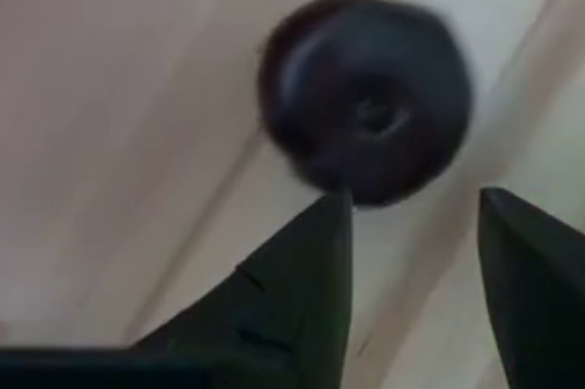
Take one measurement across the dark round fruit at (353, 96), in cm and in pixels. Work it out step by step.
True span ≈ 5.1 cm
Opposite edges: (258, 74), (466, 124)
Apparent span = √((466 - 258)² + (124 - 74)²) = 214 px
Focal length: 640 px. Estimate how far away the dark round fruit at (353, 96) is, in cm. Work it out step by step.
Distance = focal length × true span / apparent span = 640 × 5.1 / 214 = 15.3 cm
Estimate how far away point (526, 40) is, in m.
0.204
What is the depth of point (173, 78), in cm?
19.2
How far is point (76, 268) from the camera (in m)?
0.188
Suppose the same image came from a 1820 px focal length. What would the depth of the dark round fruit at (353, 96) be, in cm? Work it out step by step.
Distance = focal length × true span / apparent span = 1820 × 5.1 / 214 = 43.4 cm
